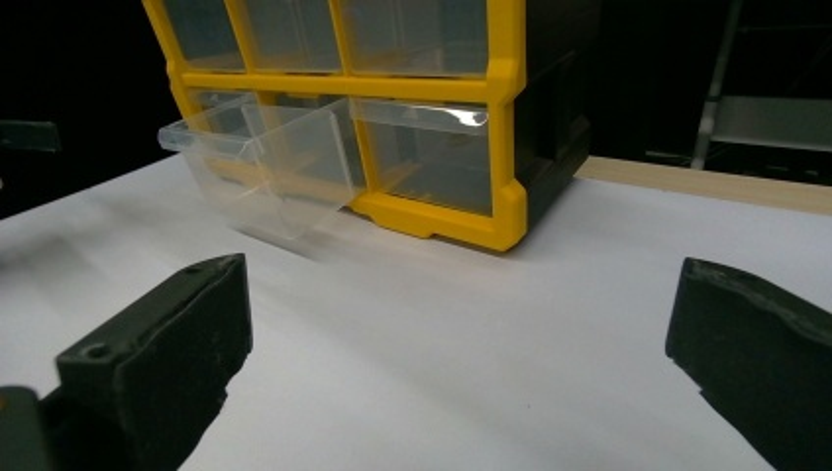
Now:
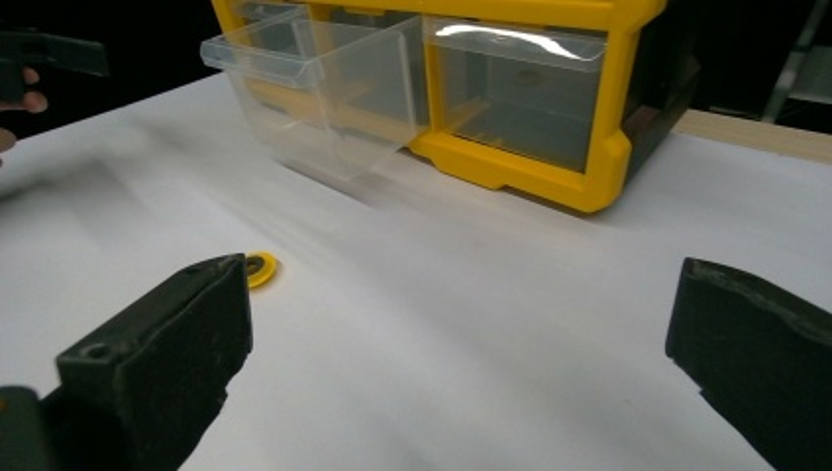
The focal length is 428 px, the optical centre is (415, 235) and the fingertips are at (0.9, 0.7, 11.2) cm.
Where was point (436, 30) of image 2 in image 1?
[361, 108]
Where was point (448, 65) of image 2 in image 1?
[376, 136]
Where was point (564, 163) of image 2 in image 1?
[479, 210]
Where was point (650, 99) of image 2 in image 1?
[543, 152]
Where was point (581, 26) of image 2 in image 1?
[468, 100]
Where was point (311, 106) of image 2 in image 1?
[258, 177]
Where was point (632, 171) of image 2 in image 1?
[539, 213]
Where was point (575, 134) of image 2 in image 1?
[486, 185]
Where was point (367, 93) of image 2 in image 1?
[315, 162]
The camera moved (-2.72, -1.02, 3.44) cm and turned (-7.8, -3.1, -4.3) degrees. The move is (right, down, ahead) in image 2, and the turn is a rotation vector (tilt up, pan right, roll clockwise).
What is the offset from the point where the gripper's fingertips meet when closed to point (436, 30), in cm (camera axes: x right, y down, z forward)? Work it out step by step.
In image 1: (361, 108)
Lens distortion: small
Without the rotation = (361, 108) rotated by (7.8, 3.1, 4.3) degrees = (395, 39)
Parallax in x = 395 − 436 = -41 px
Pixels from centre = 395 − 415 = -20 px
Depth = (focal length × move right − pixels from centre × move ahead) / parallax = (428 × (-2.72) − (-20) × 3.44) / (-41) = (-1164.16 − (-68.8)) / (-41) = -1095.36 / (-41) = 26.7 cm
Right of the camera = (x − centre x) × depth / focal length = (436 − 415) × 26.7 / 428 = 1.3 cm
Down from the camera = (y − centre y) × depth / focal length = (30 − 235) × 26.7 / 428 = -12.8 cm
From the fingertips = (right, down, depth) − fingertips = (1.3, -12.8, 26.7) − (0.9, 0.7, 11.2) = (0.4, -13.5, 15.5) cm
If I closed now, would that point be between the fingertips? no
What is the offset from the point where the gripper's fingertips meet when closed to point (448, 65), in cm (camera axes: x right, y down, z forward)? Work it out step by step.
In image 1: (376, 136)
Lens distortion: small
Without the rotation = (376, 136) rotated by (7.8, 3.1, 4.3) degrees = (408, 71)
Parallax in x = 408 − 448 = -40 px
Pixels from centre = 408 − 415 = -7 px
Depth = (focal length × move right − pixels from centre × move ahead) / parallax = (428 × (-2.72) − (-7) × 3.44) / (-40) = (-1164.16 − (-24.08)) / (-40) = -1140.08 / (-40) = 28.5 cm
Right of the camera = (x − centre x) × depth / focal length = (448 − 415) × 28.5 / 428 = 2.2 cm
Down from the camera = (y − centre y) × depth / focal length = (65 − 235) × 28.5 / 428 = -11.3 cm
From the fingertips = (right, down, depth) − fingertips = (2.2, -11.3, 28.5) − (0.9, 0.7, 11.2) = (1.3, -12.0, 17.3) cm
If I closed now, would that point be between the fingertips? no
